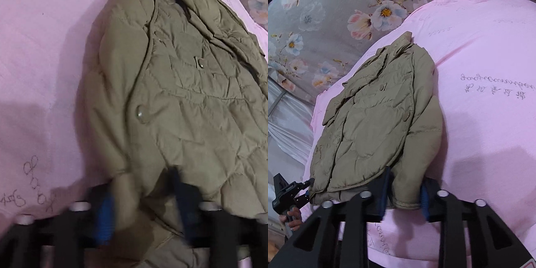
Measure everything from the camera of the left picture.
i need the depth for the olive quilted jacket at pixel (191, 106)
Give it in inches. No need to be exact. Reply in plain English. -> From the lens, the olive quilted jacket at pixel (191, 106) is about 6 inches away.
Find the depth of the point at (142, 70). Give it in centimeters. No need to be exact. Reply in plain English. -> Along the camera's viewing axis, the point at (142, 70) is 14 centimeters out.
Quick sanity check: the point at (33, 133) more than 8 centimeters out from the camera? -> Yes.
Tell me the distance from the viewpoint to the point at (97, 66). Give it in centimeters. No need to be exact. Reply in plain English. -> The distance from the camera to the point at (97, 66) is 14 centimeters.
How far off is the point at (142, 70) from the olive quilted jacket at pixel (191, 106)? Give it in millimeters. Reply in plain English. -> Measured point to point, the olive quilted jacket at pixel (191, 106) and the point at (142, 70) are 54 millimeters apart.
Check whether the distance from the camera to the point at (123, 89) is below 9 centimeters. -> No.
